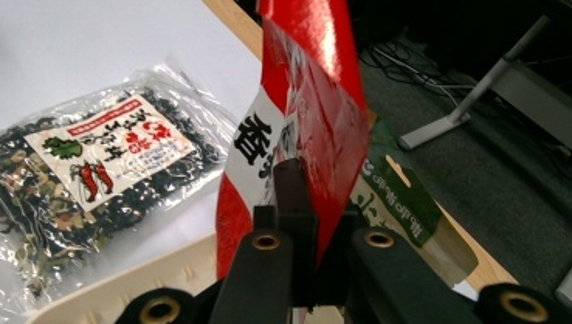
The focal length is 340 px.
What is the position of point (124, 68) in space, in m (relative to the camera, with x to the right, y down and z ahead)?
(-0.205, -0.118, 0.419)

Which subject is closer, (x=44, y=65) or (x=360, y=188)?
(x=360, y=188)

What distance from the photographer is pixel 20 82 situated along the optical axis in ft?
1.195

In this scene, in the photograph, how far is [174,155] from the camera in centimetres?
33.8

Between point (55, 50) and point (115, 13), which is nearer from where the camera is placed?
point (55, 50)

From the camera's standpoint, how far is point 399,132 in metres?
1.557

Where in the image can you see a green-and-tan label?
[392,199]

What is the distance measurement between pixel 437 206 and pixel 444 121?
1624mm

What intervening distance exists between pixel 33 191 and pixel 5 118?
11.9 cm

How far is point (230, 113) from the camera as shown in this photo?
416 mm

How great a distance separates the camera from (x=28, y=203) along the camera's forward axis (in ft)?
0.875

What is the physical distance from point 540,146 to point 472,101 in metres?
0.563

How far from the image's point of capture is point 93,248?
26.7 cm

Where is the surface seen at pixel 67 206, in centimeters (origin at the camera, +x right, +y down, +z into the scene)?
(-18.3, 3.8, 27.4)

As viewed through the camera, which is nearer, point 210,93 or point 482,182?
point 210,93

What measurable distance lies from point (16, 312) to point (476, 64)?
7.087 feet

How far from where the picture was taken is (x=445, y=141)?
160.1cm

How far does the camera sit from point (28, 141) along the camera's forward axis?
11.65 inches

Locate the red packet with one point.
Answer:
(309, 109)
